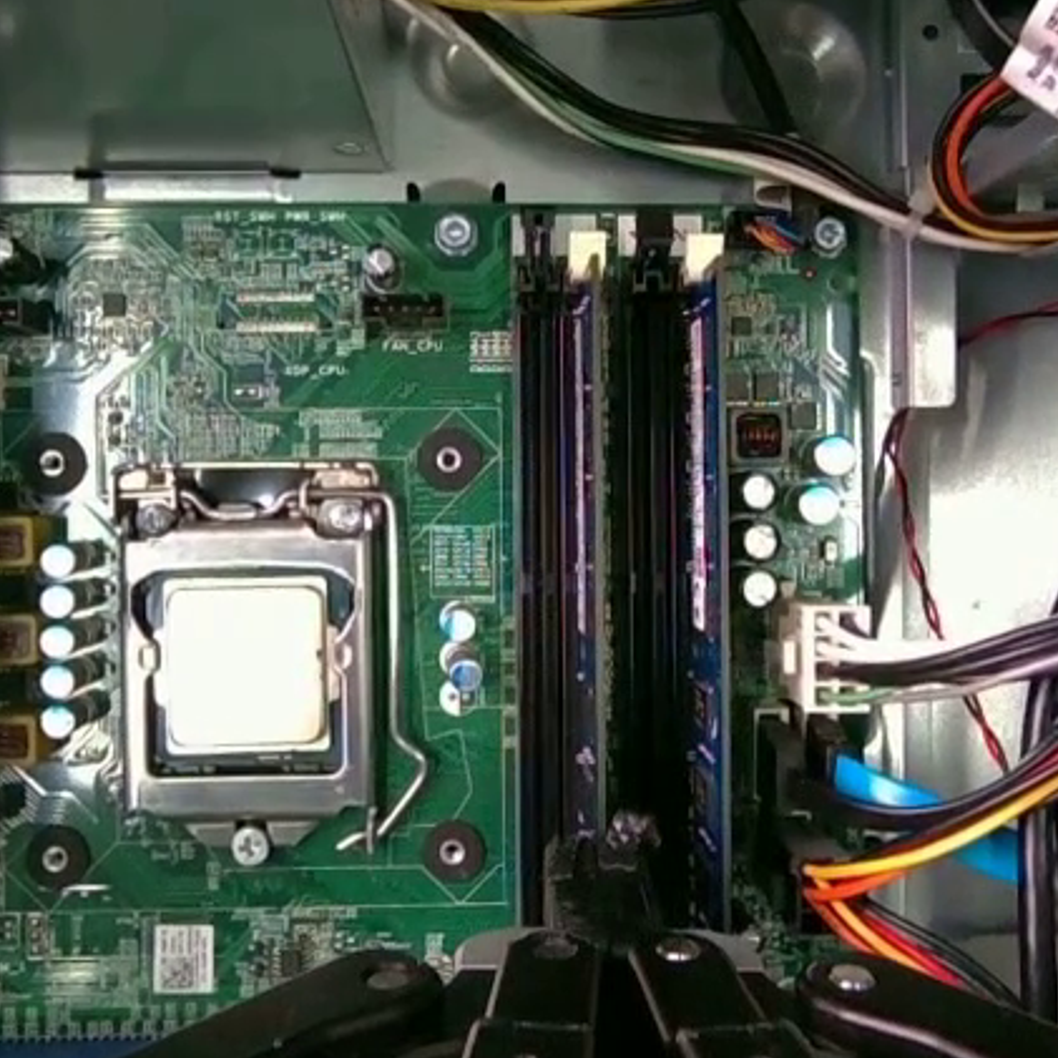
**Can you tell whether the CPU socket is broader than 120 millimetres?
(A) No
(B) Yes**
A

